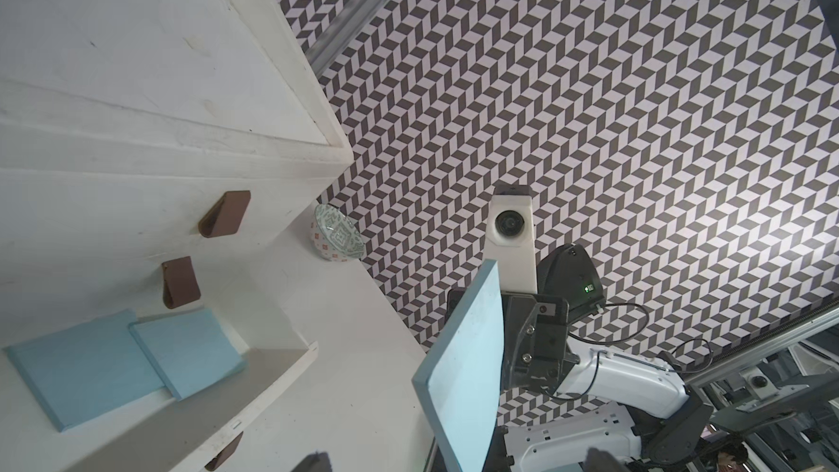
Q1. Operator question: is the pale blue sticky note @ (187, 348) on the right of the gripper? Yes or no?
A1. No

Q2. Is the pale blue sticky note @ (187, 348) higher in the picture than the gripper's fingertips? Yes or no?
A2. Yes

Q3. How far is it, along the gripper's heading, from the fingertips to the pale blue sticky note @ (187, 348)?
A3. Approx. 20.0 centimeters

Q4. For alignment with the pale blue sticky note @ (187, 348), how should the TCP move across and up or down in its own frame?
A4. Left: 26.6 centimeters, down: 11.8 centimeters

